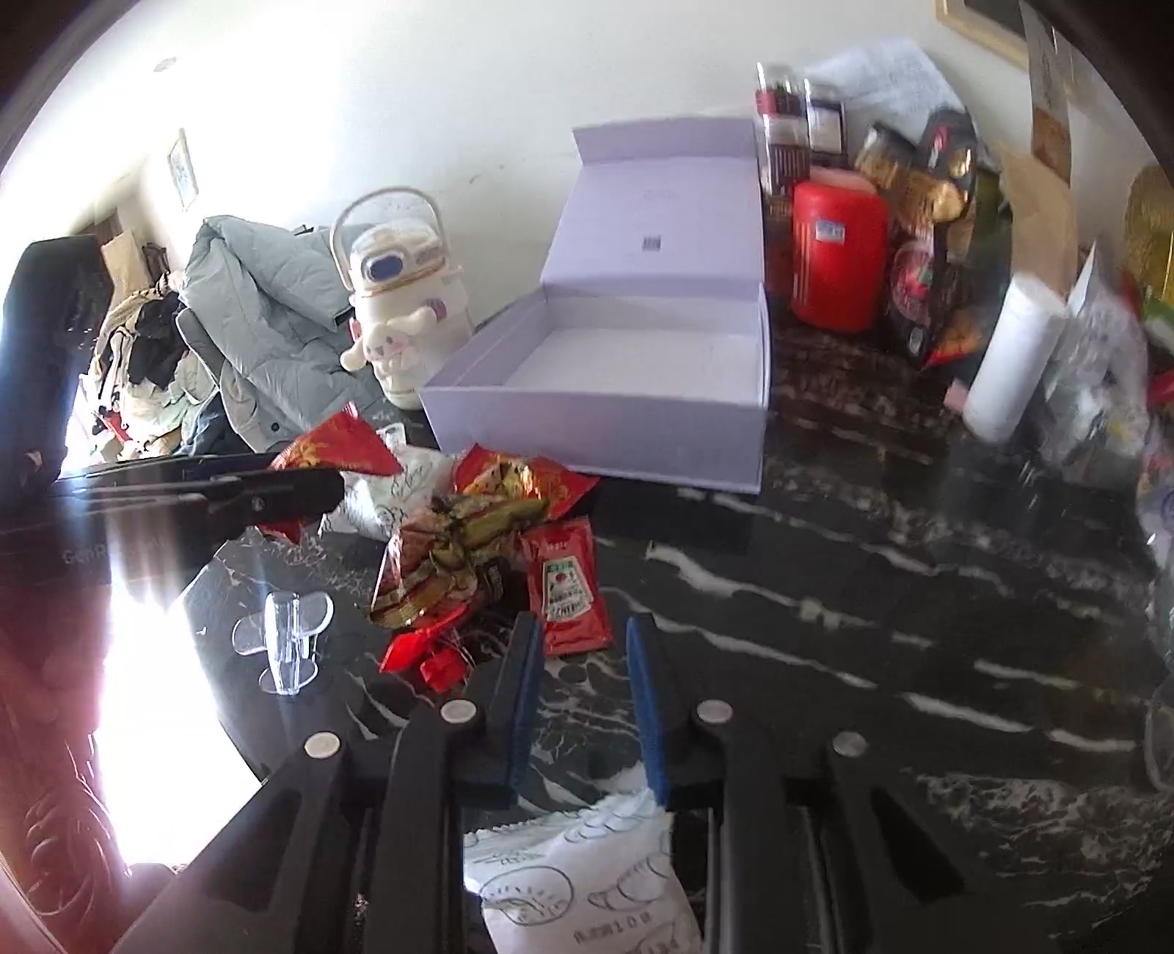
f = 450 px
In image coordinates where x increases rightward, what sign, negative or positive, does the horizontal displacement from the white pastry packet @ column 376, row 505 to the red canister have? Positive.
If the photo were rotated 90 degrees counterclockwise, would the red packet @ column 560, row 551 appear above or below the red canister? Below.
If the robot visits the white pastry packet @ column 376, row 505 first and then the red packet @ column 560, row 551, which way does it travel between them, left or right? Right.
